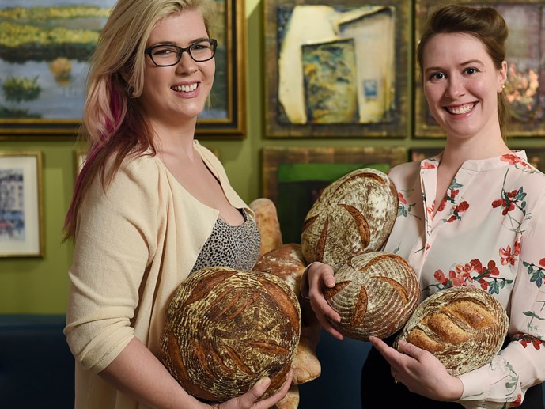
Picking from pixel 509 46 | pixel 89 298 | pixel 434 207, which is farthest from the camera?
pixel 509 46

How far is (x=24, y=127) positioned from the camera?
2.13 meters

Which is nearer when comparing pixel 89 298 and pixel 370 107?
pixel 89 298

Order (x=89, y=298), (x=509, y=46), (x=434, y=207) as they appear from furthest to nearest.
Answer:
1. (x=509, y=46)
2. (x=434, y=207)
3. (x=89, y=298)

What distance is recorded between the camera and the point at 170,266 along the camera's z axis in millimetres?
1166

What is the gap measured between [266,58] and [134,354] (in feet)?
4.06

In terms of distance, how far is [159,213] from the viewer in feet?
3.81

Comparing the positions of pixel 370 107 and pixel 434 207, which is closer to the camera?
pixel 434 207

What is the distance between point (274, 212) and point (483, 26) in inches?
26.0

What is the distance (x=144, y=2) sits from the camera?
47.8 inches

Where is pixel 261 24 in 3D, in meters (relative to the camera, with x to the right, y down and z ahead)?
(-0.04, -0.60, 2.10)

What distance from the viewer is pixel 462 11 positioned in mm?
1296

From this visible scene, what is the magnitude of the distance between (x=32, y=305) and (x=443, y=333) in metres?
1.59

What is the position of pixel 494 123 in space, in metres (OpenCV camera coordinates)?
(0.49, -0.18, 1.36)

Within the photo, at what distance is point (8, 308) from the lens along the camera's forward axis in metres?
2.22

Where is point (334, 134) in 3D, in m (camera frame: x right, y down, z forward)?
(0.21, -0.23, 2.08)

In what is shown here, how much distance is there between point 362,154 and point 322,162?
0.45 feet

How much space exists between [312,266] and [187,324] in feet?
1.03

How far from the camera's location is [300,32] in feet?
6.77

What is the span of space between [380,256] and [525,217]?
0.99 ft

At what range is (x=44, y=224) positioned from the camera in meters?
2.17

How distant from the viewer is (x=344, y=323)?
1.16 metres

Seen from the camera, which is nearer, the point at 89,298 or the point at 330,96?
the point at 89,298
